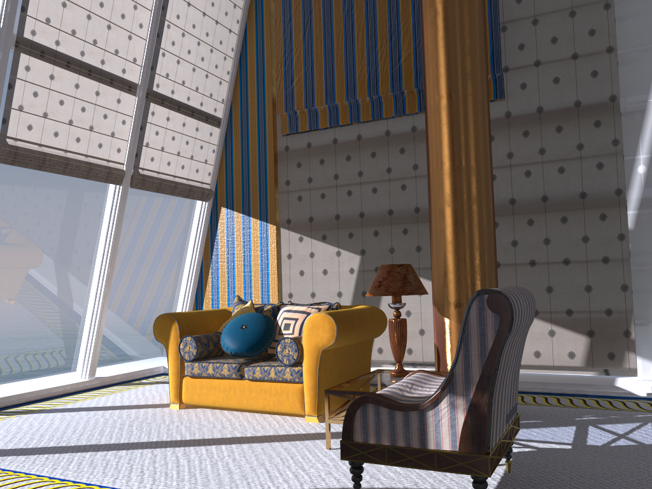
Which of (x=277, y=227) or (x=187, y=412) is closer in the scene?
(x=187, y=412)

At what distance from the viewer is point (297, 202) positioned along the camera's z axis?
6.84m

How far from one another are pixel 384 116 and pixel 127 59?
2.77m

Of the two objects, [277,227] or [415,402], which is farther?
[277,227]

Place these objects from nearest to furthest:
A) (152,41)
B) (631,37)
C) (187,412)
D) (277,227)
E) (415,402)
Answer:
(415,402) < (187,412) < (631,37) < (152,41) < (277,227)

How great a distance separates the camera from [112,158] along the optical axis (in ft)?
19.2

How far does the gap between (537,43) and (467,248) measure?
9.24 feet

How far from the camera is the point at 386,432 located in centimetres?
248

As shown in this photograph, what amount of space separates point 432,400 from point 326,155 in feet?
15.4

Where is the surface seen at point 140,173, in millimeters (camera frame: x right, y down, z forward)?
(-2167, -843, 6187)

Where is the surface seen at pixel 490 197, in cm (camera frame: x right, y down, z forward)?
(114, -40, 424)

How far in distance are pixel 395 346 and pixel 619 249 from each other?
2.72 m

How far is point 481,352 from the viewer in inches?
91.3

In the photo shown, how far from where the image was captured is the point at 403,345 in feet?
12.9

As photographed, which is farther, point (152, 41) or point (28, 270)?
point (28, 270)

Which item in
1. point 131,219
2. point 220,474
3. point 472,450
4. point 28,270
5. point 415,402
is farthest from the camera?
point 131,219

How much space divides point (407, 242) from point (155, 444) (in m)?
3.46

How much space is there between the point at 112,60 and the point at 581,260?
5.00 m

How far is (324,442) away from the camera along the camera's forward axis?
12.0ft

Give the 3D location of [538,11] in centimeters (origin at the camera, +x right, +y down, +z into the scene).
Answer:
(203, -242, 572)

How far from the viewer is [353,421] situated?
2544mm

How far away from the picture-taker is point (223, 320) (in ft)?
17.7

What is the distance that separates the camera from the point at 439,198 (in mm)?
4251
